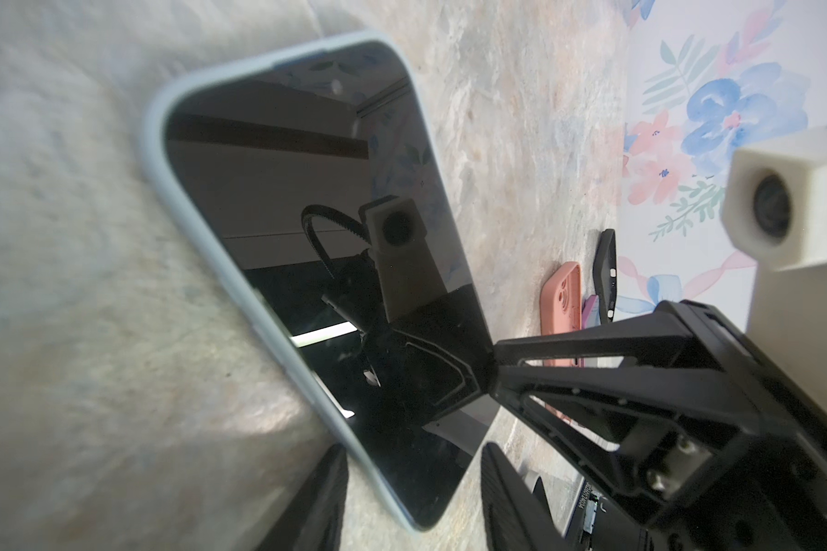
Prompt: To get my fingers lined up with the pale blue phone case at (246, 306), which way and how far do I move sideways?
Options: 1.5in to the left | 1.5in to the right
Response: 1.5in to the left

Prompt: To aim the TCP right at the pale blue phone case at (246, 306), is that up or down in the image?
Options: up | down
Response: up

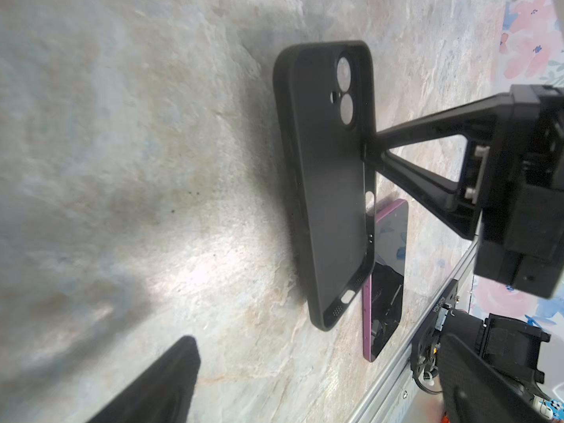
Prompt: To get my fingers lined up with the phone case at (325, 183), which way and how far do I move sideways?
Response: 0.2in to the right.

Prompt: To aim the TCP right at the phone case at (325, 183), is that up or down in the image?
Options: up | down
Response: up

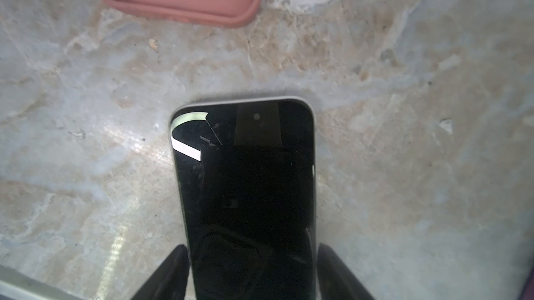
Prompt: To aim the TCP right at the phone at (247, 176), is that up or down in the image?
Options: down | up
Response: up

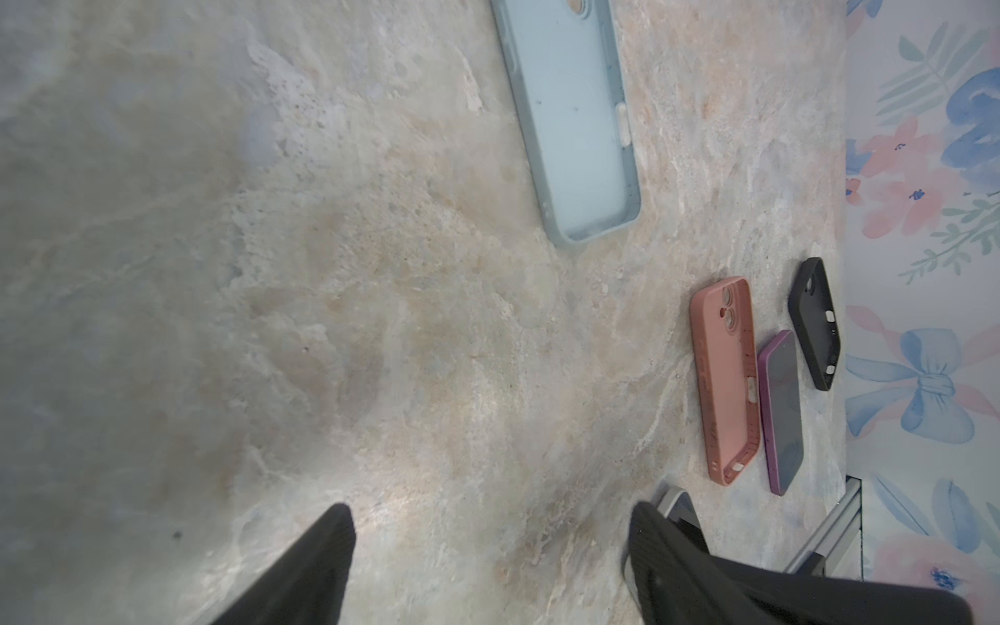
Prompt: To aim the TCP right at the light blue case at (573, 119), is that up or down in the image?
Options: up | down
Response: up

